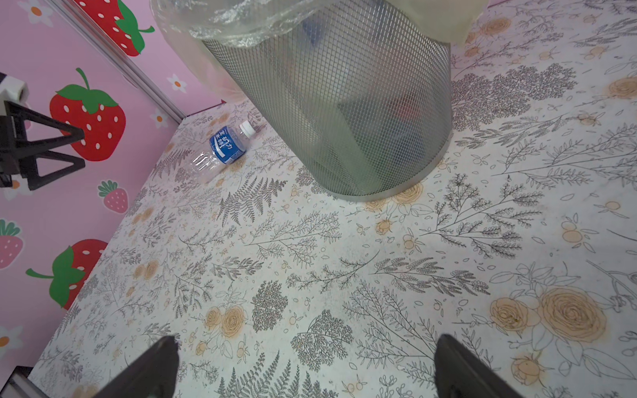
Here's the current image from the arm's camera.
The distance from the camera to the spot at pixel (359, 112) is 0.25 m.
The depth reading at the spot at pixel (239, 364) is 0.32 m.
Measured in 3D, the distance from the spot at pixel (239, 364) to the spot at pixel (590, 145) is 0.45 m.
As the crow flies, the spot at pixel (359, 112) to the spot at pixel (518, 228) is 0.19 m.
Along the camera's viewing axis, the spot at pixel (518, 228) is 0.27 m out.
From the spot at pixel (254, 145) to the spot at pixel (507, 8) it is 0.50 m.
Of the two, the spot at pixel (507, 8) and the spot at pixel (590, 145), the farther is the spot at pixel (507, 8).
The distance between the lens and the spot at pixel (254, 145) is 0.58 m.
